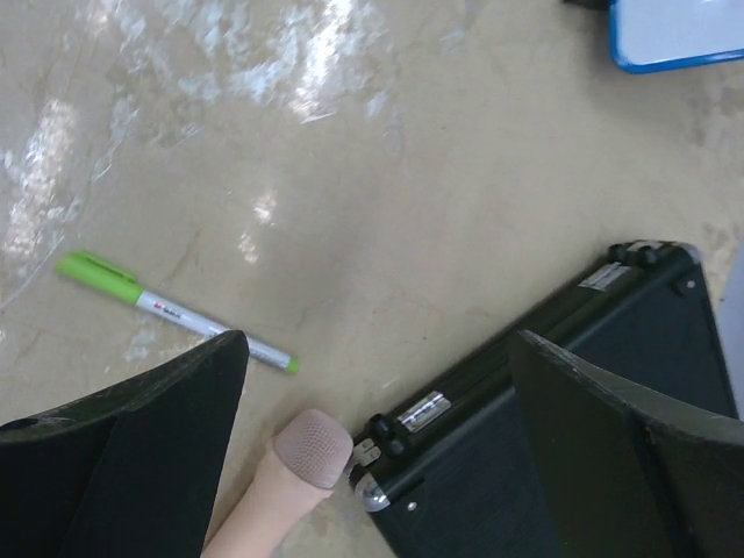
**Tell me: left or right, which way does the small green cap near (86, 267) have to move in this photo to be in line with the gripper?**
right

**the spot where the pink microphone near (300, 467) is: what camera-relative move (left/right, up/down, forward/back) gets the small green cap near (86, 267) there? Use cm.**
right: 10.8 centimeters / down: 11.3 centimeters / forward: 2.2 centimeters

